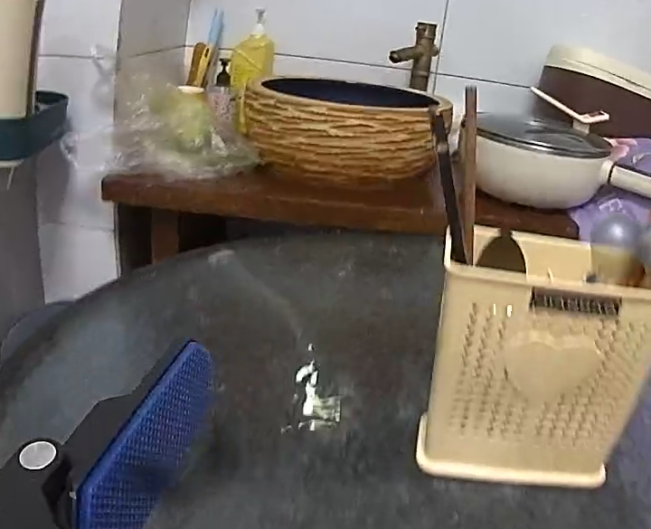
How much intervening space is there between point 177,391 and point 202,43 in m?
1.16

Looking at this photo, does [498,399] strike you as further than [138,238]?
No

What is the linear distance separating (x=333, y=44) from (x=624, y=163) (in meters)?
0.69

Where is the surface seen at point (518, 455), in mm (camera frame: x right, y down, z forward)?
(121, 130, 337)

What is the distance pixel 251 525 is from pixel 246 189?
2.079 ft

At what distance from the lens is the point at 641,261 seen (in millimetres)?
313

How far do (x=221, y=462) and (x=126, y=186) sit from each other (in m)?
0.61

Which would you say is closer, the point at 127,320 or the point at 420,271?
the point at 127,320

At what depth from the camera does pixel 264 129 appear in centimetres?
89.6

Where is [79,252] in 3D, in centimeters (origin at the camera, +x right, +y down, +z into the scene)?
(-46.3, -0.7, 96.9)

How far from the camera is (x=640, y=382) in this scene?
0.29 m

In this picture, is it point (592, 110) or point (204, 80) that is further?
point (204, 80)

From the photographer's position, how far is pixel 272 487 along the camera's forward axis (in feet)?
1.11

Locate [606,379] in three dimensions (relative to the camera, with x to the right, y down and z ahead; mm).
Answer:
(163, 74, 297)

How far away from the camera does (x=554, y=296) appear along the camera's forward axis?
281mm

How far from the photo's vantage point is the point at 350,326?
530 mm

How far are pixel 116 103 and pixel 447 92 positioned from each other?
74.5 centimetres

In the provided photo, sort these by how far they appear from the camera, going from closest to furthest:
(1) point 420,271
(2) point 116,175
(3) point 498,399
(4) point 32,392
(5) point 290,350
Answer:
(3) point 498,399, (4) point 32,392, (5) point 290,350, (1) point 420,271, (2) point 116,175

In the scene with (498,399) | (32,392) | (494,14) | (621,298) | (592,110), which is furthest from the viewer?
(494,14)

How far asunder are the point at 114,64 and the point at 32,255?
15.14 inches

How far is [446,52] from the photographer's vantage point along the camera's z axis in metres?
1.18

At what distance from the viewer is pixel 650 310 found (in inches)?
10.74

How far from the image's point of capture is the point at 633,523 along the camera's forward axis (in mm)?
301
